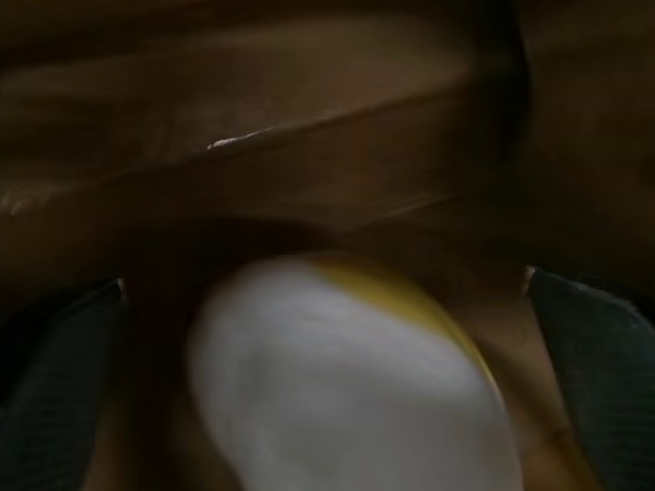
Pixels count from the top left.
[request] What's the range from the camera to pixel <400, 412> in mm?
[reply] 92
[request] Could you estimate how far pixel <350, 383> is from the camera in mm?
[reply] 94
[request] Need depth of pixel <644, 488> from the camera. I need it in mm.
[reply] 79
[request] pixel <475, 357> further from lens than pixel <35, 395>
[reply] Yes.
